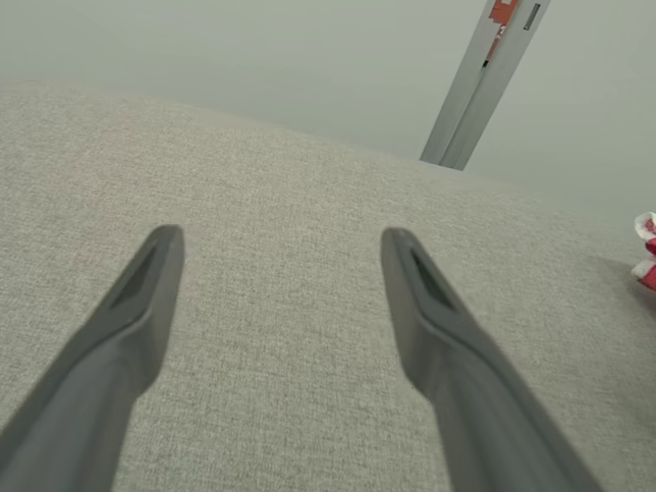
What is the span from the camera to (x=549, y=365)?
11.14 inches

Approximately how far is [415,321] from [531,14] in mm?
723

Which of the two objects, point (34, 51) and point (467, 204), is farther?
point (34, 51)

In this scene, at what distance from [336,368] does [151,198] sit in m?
0.155

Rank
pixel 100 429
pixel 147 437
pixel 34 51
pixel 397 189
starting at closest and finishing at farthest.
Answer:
pixel 100 429 → pixel 147 437 → pixel 397 189 → pixel 34 51

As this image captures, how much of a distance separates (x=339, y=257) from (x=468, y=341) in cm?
22.4

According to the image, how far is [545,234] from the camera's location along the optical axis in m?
0.409

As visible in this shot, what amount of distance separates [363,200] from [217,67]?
1.480ft

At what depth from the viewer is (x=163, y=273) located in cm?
8.8

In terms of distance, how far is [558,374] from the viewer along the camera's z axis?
0.280 meters

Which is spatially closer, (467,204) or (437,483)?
(437,483)

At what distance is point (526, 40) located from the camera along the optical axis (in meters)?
0.699

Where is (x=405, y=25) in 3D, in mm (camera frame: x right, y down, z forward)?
(107, -302, 682)

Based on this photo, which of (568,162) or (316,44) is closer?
(316,44)

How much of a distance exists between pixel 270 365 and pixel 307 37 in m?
0.576

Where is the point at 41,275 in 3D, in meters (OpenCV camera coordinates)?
(-0.139, 0.015, 0.229)

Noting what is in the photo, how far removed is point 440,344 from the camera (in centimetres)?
8.1

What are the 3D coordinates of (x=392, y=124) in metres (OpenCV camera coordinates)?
(0.098, -0.185, 0.766)

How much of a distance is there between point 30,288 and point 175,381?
86 mm

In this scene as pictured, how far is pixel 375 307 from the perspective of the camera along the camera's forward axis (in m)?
0.278

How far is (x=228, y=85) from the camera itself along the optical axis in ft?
2.379

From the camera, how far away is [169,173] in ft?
1.076

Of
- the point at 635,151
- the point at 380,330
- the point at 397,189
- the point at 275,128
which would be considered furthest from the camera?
the point at 635,151
